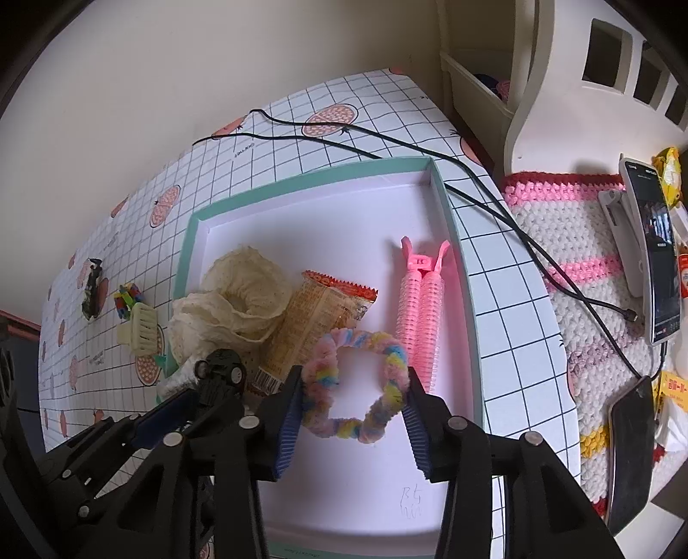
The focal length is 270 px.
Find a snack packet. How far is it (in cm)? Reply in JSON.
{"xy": [326, 303], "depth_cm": 16.5}
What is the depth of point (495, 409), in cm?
14.7
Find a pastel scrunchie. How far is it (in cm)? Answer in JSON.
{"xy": [321, 373], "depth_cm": 11.0}
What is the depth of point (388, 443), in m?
0.156
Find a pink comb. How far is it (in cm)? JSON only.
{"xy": [419, 317], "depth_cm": 15.3}
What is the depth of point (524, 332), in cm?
15.6
